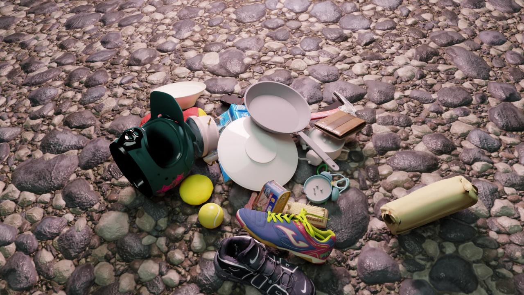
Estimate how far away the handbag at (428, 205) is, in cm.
89.8
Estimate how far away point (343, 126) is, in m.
1.065
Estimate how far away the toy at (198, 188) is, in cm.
103.7
